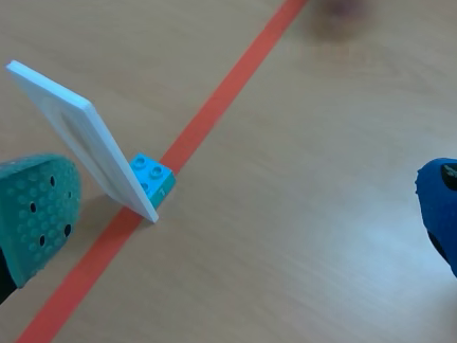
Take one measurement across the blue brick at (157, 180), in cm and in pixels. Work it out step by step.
Real span ~ 3.8 cm
Opposite edges: (142, 154), (166, 195)
Span in the image = sqrt((166 - 142)**2 + (195 - 154)**2) = 48 px
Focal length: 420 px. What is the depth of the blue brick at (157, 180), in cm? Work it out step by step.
Distance from the camera = focal length * real span / span in the image = 420 * 3.8 / 48 = 33.2 cm
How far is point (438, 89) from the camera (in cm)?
39.4
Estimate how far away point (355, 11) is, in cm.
43.7
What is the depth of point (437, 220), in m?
0.101
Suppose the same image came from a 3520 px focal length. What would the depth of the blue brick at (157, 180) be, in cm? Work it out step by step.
Distance from the camera = focal length * real span / span in the image = 3520 * 3.8 / 48 = 278.7 cm
